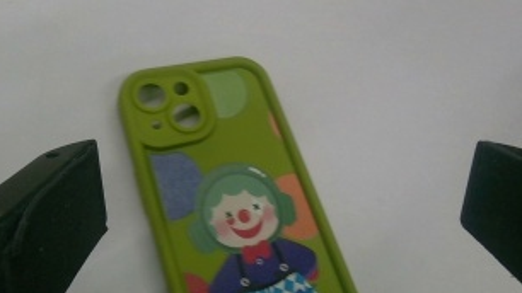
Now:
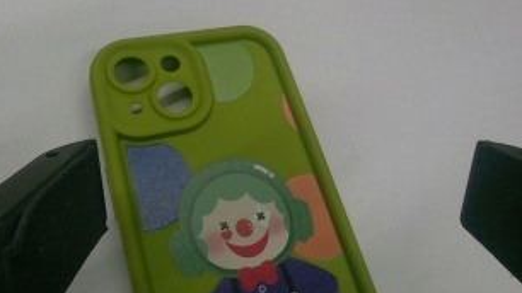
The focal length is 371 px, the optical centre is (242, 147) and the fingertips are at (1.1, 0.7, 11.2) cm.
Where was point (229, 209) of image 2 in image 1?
[231, 202]
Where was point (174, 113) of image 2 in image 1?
[186, 128]
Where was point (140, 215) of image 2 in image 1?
[165, 208]
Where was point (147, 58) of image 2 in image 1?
[163, 85]
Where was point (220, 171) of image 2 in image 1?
[224, 173]
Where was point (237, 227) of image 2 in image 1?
[239, 215]
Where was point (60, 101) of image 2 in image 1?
[93, 118]
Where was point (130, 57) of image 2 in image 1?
[149, 83]
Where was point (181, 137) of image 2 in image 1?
[192, 146]
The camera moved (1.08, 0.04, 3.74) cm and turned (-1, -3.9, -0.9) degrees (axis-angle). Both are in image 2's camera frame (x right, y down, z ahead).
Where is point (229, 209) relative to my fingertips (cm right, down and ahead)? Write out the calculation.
In image 1: (231, 202)
Lens distortion: small
Corrected for the turn = (231, 202) rotated by (1, 3.9, 0.9) degrees = (255, 195)
Disparity in x = 255 - 229 = 26 px
Pixels from centre = 255 - 242 = 13 px
Depth = (focal length × move right - pixels from centre × move ahead) / disparity = (371 × 1.08 - 13 × 3.74) / 26 = (400.68 - 48.62) / 26 = 352.06 / 26 = 13.5 cm
Right of the camera = (x - centre x) × depth / focal length = (229 - 242) × 13.5 / 371 = -0.5 cm
Down from the camera = (y - centre y) × depth / focal length = (209 - 147) × 13.5 / 371 = 2.3 cm
Offset = (right, down, depth) - fingertips = (-0.5, 2.3, 13.5) - (1.1, 0.7, 11.2) = (-1.6, 1.6, 2.3) cm
Would closing now pinch that exact spot? no
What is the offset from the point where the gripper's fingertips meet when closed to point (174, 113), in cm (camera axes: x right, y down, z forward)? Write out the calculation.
In image 1: (186, 128)
Lens distortion: small
Corrected for the turn = (186, 128) rotated by (1, 3.9, 0.9) degrees = (212, 121)
Disparity in x = 212 - 174 = 38 px
Pixels from centre = 212 - 242 = -30 px
Depth = (focal length × move right - pixels from centre × move ahead) / disparity = (371 × 1.08 - (-30) × 3.74) / 38 = (400.68 - (-112.2)) / 38 = 512.88 / 38 = 13.5 cm
Right of the camera = (x - centre x) × depth / focal length = (174 - 242) × 13.5 / 371 = -2.5 cm
Down from the camera = (y - centre y) × depth / focal length = (113 - 147) × 13.5 / 371 = -1.2 cm
Offset = (right, down, depth) - fingertips = (-2.5, -1.2, 13.5) - (1.1, 0.7, 11.2) = (-3.6, -1.9, 2.3) cm
Would closing now pinch that exact spot? no
